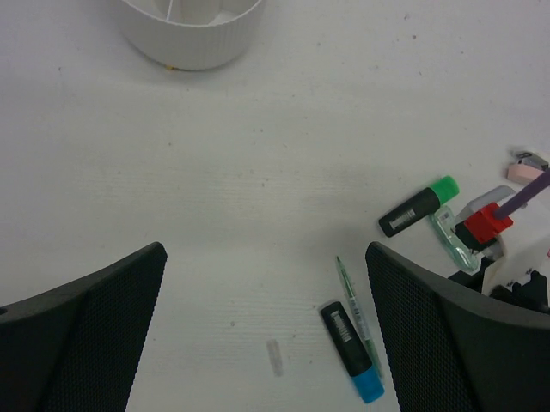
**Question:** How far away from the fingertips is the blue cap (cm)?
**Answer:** 26.7

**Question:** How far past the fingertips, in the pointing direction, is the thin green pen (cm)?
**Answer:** 5.7

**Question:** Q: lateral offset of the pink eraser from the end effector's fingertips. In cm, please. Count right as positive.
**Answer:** +30.4

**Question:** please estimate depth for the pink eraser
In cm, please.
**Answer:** 40.7

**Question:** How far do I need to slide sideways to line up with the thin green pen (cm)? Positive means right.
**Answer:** +9.8

